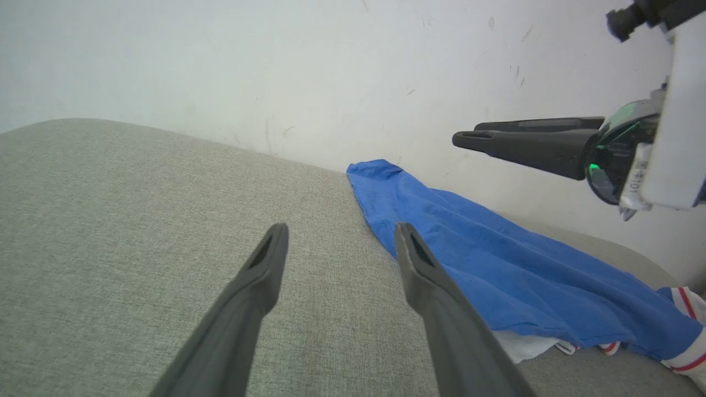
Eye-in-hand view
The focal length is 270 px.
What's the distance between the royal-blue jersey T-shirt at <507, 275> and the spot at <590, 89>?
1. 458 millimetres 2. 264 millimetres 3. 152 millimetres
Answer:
1.
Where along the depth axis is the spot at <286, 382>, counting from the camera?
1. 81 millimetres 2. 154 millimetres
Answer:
2.
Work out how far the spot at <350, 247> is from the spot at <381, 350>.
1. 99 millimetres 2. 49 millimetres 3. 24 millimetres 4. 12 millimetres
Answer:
1.
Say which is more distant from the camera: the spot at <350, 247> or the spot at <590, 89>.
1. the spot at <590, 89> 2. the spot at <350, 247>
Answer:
1.
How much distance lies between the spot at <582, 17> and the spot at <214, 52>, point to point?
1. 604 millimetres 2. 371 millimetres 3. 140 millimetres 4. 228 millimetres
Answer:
1.
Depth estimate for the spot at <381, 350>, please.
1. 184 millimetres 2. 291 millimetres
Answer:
1.
